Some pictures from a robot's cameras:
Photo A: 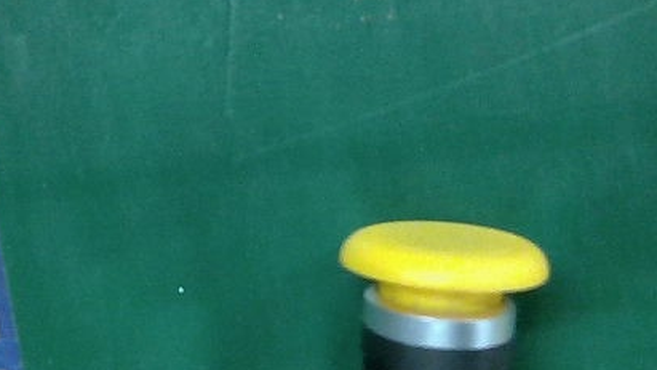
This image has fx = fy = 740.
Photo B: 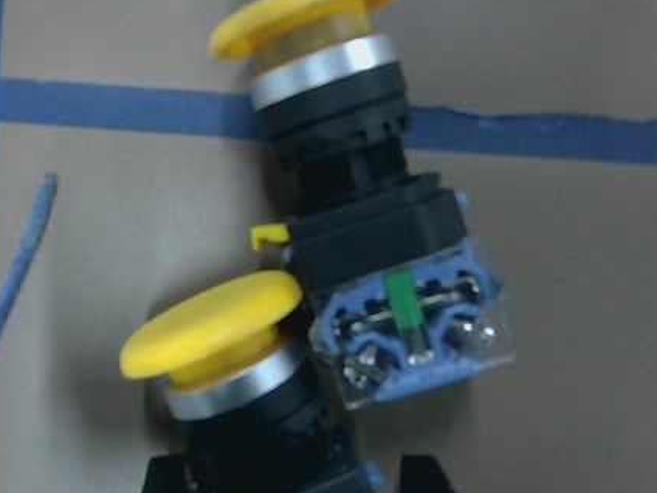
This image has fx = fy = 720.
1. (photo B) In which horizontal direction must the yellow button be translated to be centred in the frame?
right
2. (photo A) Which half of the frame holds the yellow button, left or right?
right
